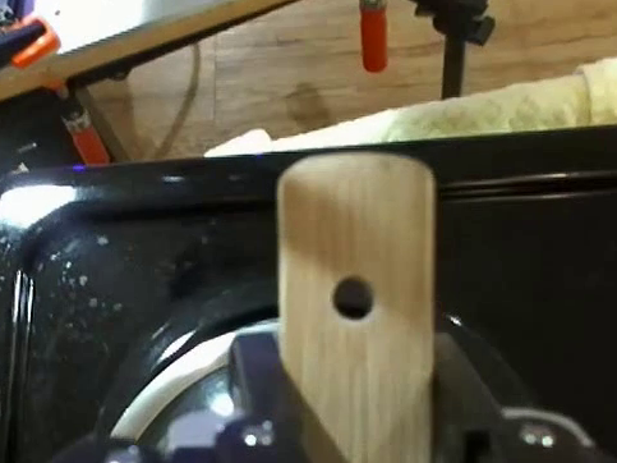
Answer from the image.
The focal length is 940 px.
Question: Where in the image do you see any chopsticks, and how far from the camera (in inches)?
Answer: not visible

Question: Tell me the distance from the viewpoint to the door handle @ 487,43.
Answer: no door handle visible

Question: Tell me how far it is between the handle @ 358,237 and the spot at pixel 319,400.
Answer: 1.1 inches

